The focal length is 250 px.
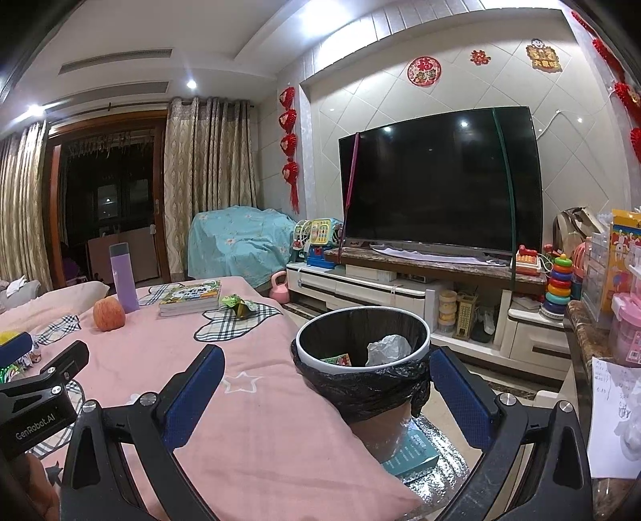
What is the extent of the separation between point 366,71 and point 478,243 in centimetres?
148.7

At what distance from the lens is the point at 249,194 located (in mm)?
2684

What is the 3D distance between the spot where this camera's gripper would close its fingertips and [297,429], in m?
0.146

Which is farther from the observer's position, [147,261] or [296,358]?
[147,261]

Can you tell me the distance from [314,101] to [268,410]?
2350 mm

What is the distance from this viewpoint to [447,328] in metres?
1.057

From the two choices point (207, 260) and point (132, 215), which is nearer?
point (207, 260)

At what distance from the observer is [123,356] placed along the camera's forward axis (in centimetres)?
31.8

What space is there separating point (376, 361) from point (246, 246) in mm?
1653

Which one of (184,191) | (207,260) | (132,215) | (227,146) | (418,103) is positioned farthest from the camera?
(132,215)

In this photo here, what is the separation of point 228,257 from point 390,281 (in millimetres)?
1151

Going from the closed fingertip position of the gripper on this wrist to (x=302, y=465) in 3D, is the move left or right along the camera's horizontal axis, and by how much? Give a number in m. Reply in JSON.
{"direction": "left", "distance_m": 0.021}

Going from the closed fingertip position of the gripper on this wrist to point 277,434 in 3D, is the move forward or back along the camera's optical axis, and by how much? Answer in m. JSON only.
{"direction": "forward", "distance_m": 0.074}

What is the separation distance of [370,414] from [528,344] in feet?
2.876

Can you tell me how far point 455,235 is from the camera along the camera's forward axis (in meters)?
1.093

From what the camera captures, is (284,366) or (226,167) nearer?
(284,366)

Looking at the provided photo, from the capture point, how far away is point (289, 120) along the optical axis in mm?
1892

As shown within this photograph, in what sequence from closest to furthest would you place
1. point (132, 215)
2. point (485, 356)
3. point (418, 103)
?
point (485, 356), point (418, 103), point (132, 215)

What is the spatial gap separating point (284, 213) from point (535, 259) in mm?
2126

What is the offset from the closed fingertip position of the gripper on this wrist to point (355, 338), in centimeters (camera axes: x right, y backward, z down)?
(5.6, -32.6, 8.3)

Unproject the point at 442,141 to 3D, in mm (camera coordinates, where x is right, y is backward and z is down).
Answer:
(575, -992, -661)

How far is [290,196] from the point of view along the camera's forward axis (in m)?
2.245

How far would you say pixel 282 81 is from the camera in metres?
1.917

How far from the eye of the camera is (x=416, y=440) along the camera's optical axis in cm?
34.0

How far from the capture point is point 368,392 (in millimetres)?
252

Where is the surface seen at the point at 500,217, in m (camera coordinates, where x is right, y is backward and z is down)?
(0.783, -0.881, -0.258)

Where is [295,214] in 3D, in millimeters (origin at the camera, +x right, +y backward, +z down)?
(-272, -2170, -552)
